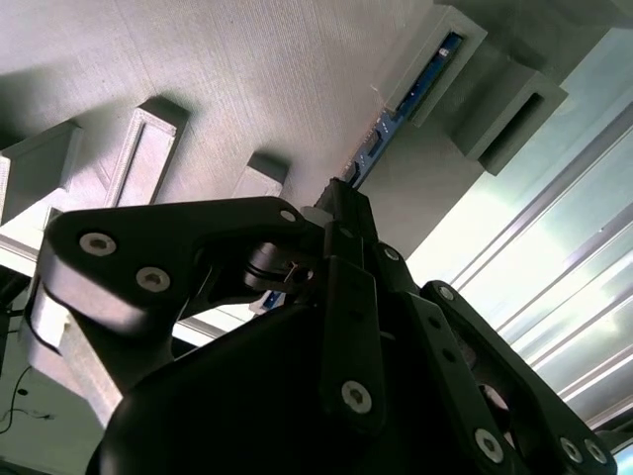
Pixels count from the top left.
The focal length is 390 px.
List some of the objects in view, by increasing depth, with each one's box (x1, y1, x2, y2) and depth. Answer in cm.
- gray rectangular block: [410, 6, 488, 127]; 11.9 cm
- gray plastic slot holder: [374, 5, 487, 127]; 13.0 cm
- gray plastic slot holder: [451, 61, 567, 175]; 13.5 cm
- gray plastic slot holder: [0, 122, 82, 225]; 14.9 cm
- gray plastic slot holder: [104, 97, 188, 207]; 15.3 cm
- gray plastic slot holder: [232, 152, 288, 198]; 16.2 cm

